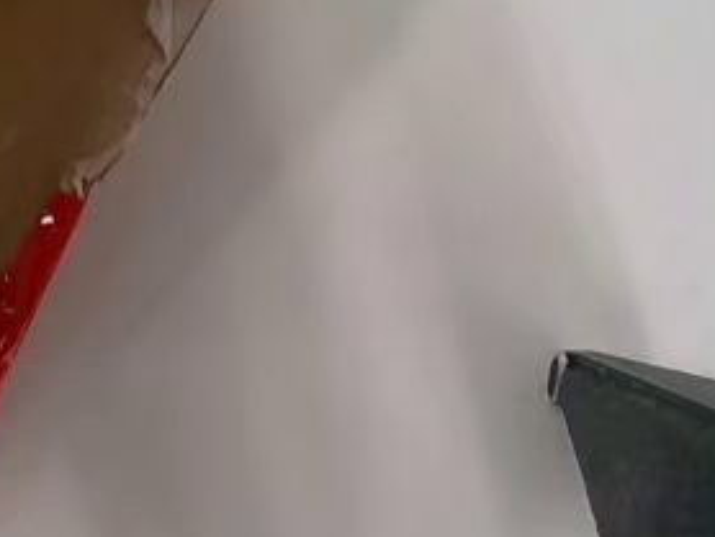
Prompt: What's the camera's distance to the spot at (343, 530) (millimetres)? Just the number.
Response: 118

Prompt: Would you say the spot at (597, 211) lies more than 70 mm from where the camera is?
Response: yes

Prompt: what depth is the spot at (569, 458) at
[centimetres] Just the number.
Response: 11.7

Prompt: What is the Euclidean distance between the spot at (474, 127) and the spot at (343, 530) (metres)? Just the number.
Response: 0.050

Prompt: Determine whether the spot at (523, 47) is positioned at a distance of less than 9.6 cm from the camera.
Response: no

